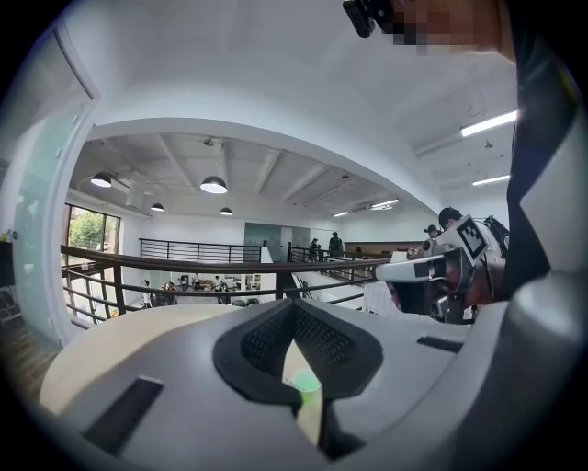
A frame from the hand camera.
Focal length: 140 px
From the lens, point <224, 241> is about 644 cm away.
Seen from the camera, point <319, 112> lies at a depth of 142 cm.
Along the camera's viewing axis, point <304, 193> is 635 cm out.
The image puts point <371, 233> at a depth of 644 cm.
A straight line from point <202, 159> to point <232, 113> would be 357 cm long.
